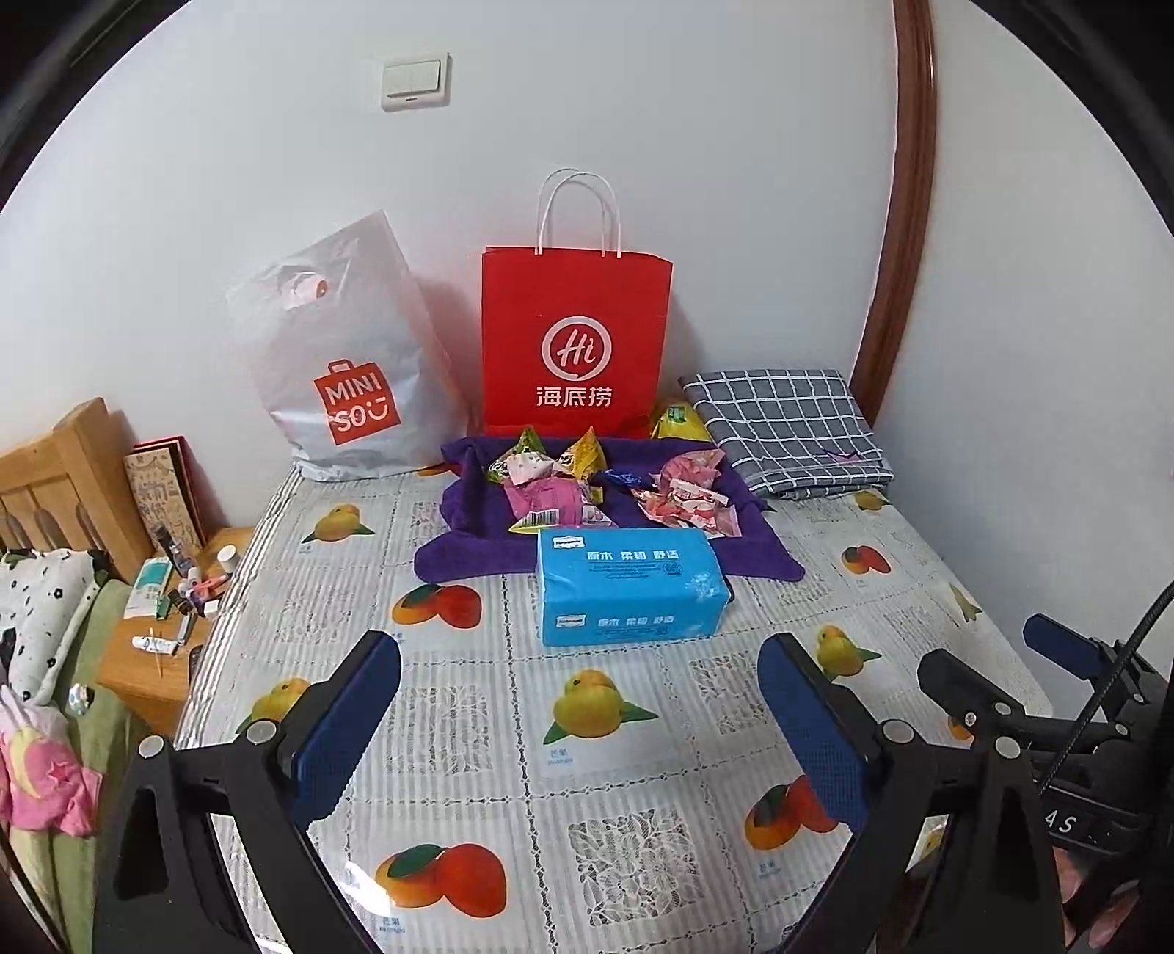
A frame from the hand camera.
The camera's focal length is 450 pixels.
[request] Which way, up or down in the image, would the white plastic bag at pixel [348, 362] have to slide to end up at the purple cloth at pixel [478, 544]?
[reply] Down.
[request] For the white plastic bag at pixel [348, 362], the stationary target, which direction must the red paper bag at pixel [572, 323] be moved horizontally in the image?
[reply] Left.
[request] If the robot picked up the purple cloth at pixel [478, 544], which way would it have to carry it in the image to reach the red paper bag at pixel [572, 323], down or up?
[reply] Up.
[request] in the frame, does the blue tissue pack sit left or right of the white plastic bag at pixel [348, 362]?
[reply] Right.
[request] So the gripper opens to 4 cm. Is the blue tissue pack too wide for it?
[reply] Yes.
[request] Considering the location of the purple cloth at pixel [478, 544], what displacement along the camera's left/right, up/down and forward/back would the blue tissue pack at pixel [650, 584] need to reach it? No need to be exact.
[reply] Left: 15 cm, up: 3 cm, forward: 6 cm.
